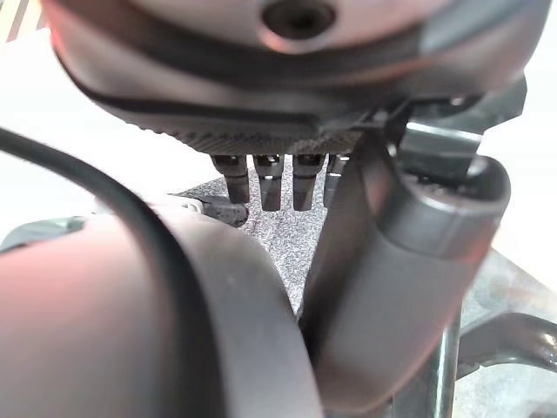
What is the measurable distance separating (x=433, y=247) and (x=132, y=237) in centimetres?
8.1

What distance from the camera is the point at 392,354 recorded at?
0.076 meters

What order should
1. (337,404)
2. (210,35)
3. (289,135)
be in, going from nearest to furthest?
(210,35), (289,135), (337,404)

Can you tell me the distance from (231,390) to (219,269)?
1.29 inches

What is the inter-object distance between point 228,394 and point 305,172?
0.107 m

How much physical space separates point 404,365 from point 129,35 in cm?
10.2

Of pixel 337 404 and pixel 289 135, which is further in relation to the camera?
pixel 337 404

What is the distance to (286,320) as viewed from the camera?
88 mm

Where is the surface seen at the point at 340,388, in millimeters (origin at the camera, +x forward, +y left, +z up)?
(87, -16, -56)

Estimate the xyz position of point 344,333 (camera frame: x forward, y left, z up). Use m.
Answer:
(0.075, -0.015, -0.032)

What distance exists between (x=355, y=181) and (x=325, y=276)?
0.029 m

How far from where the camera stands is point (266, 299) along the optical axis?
8.8 centimetres

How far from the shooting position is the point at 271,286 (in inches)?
3.69

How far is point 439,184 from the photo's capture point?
0.189ft

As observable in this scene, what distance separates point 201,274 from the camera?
0.246 ft

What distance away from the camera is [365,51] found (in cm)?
4.8

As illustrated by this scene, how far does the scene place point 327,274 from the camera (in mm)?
76

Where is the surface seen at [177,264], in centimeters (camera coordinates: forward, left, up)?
(7.5, 3.2, -1.3)

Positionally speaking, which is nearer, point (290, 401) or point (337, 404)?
point (290, 401)

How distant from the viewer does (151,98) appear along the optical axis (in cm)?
5.6

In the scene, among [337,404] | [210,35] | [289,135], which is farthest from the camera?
[337,404]

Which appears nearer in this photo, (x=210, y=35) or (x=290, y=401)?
(x=210, y=35)

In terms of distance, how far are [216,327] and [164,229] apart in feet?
0.115
